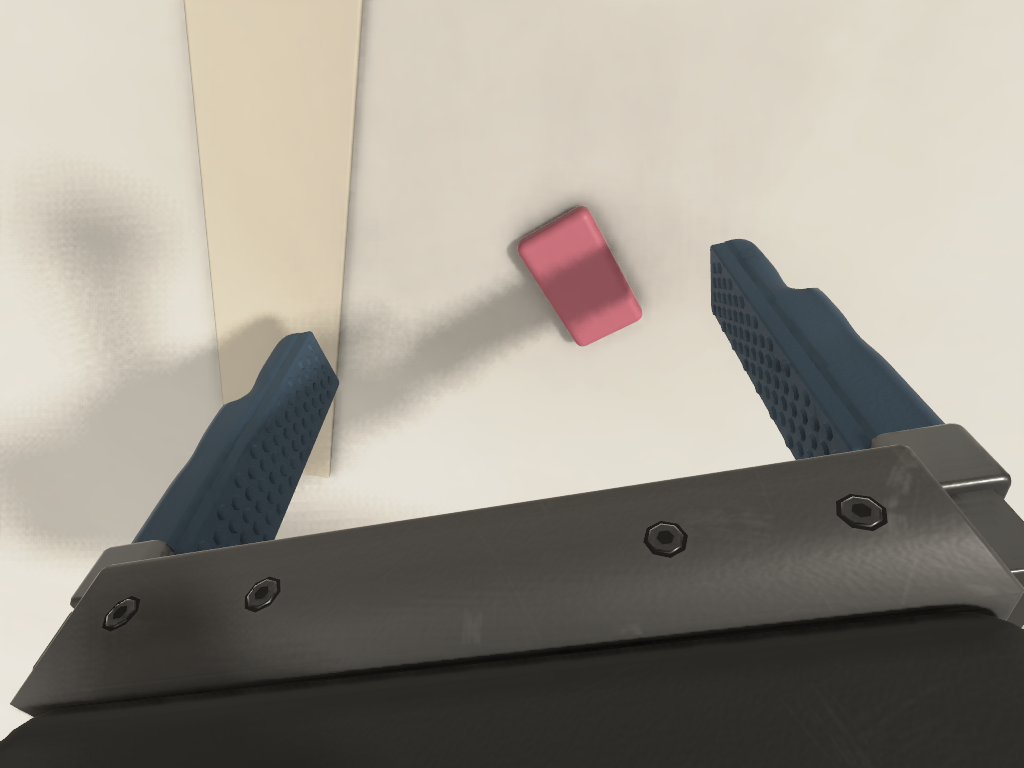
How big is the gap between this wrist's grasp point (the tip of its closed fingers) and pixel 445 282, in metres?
0.045

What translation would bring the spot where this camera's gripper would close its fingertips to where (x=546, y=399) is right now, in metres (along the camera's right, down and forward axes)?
(0.015, 0.024, 0.067)

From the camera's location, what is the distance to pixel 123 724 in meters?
0.059

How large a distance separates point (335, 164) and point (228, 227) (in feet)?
0.141

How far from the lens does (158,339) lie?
0.204 m

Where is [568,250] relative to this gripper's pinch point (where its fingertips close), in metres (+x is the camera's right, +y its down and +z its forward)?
(0.019, -0.024, 0.019)

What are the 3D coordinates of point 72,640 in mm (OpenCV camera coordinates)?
(-57, 33, 70)

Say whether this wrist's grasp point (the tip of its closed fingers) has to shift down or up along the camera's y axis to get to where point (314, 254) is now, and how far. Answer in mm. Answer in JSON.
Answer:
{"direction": "up", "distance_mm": 25}

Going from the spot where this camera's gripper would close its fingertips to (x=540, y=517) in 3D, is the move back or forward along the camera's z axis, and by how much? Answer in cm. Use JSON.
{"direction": "back", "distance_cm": 8.6}

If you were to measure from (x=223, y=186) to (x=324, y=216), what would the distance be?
3.0 cm

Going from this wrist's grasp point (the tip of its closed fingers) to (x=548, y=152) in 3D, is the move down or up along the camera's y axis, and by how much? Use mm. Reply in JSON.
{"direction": "up", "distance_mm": 51}

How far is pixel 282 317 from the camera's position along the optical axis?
194 mm

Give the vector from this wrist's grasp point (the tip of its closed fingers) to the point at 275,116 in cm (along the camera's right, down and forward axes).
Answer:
(-6.6, -5.7, 0.0)

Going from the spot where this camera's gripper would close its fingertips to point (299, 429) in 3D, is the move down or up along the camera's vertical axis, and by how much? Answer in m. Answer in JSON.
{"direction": "down", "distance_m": 0.030}

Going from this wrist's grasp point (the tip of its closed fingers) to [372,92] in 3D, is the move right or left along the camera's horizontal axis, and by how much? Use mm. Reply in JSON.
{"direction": "left", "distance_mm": 38}

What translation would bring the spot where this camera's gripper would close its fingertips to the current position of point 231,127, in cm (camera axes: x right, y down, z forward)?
(-7.9, -5.5, 0.2)

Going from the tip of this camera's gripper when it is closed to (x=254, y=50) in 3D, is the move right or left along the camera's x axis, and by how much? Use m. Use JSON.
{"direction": "left", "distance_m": 0.067}

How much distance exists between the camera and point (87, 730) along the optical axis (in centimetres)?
5.9

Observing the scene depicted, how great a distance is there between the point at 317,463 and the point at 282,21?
0.543 ft

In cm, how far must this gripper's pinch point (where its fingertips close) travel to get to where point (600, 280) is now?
4.2
